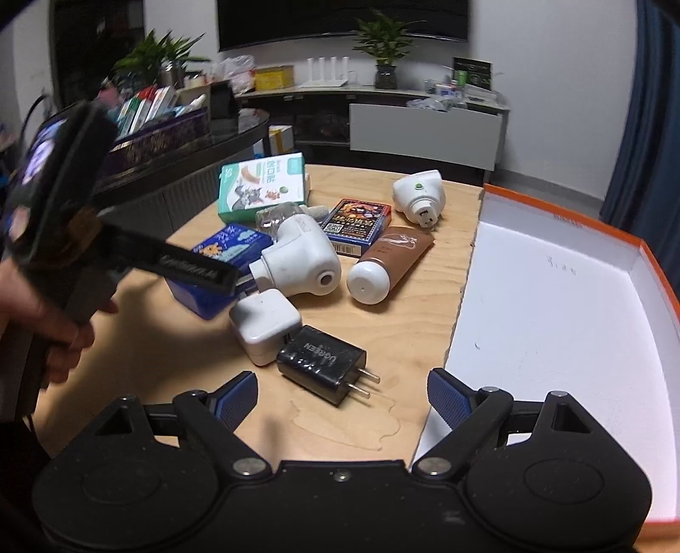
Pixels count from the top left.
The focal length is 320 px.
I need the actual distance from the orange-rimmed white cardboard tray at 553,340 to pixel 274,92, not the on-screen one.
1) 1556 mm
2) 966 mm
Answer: 1
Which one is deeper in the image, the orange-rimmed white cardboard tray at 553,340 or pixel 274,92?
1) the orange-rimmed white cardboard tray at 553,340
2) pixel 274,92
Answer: 2
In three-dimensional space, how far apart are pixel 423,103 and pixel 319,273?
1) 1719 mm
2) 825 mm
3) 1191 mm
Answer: 3
